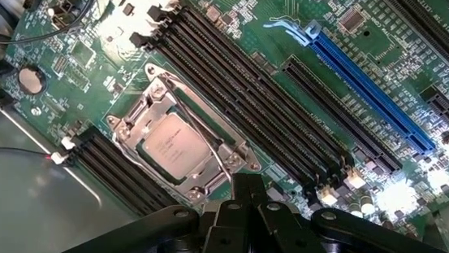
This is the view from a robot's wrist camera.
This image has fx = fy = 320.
The metal-framed socket is the target; the vertical direction the cpu needs to travel in the image is up.
To bring the metal-framed socket to the horizontal middle of the image, push it to the right.
